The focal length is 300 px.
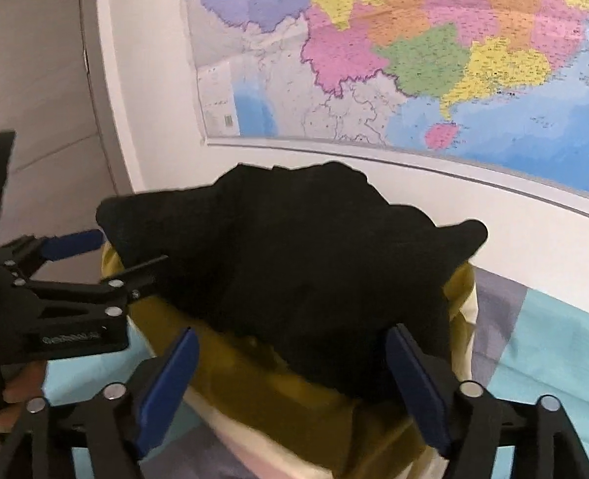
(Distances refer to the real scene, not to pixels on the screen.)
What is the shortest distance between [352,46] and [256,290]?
10.97 inches

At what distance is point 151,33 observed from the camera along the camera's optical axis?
2.002 feet

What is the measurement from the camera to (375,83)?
0.282 meters

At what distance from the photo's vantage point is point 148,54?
67.0cm

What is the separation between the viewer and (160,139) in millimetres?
840

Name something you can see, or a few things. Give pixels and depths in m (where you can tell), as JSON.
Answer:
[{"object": "bed", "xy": [575, 376]}, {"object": "mustard-yellow garment", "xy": [270, 391], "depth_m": 0.150}, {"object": "grey door", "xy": [24, 97]}, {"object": "black garment", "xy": [299, 278], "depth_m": 0.161}]

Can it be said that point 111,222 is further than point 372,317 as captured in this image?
Yes

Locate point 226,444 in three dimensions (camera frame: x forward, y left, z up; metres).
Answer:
(0.187, 0.051, -0.154)

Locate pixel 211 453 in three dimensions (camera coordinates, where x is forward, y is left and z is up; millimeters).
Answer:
(193, 67, -172)

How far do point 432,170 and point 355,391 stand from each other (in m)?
0.235

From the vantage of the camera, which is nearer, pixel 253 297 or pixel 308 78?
pixel 253 297

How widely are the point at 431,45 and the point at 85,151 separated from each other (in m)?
1.282

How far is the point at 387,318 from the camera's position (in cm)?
13.4

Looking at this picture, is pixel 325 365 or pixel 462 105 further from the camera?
pixel 462 105

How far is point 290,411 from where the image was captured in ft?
0.468

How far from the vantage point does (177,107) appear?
660mm

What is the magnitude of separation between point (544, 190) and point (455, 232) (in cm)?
10.7

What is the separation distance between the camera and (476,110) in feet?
0.711
